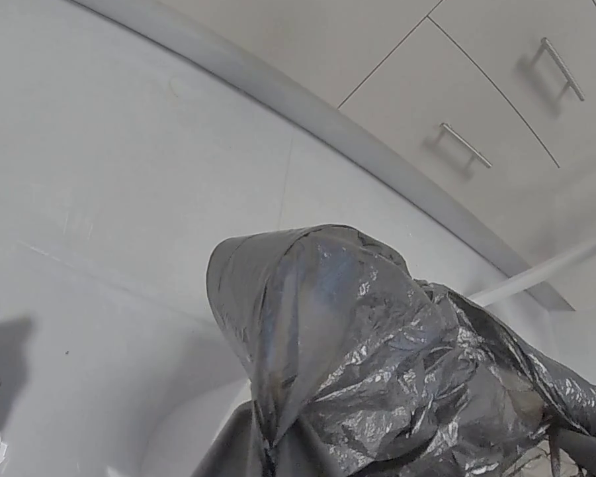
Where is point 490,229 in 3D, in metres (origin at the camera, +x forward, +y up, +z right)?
(0.858, 0.022, 0.514)

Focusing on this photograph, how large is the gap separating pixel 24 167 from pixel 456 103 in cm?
66.8

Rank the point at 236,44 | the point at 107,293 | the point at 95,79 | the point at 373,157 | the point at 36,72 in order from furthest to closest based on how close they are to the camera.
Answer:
the point at 373,157 > the point at 236,44 > the point at 95,79 > the point at 36,72 > the point at 107,293

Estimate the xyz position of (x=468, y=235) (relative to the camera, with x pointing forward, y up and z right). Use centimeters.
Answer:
(91.0, 0.7, 47.3)

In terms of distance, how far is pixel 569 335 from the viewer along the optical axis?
1.107 metres

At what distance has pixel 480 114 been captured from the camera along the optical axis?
568 millimetres

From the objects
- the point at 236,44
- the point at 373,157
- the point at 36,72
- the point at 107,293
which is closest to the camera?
the point at 107,293

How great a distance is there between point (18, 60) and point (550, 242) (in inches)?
47.88

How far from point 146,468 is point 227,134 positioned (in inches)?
19.49

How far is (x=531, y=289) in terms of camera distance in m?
1.104

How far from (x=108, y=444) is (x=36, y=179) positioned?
0.304m

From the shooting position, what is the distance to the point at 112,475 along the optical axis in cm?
25.4

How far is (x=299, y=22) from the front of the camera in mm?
477

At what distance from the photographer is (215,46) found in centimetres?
55.3

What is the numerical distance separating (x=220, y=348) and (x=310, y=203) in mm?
316

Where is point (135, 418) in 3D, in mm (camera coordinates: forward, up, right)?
(294, -180, -157)

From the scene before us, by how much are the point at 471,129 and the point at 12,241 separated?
0.729 meters

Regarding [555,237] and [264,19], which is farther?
[555,237]

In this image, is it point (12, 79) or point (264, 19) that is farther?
point (264, 19)

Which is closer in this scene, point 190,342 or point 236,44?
point 190,342

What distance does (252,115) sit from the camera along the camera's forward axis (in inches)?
24.65

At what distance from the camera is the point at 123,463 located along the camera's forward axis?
0.872 feet

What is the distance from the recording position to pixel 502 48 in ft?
1.530
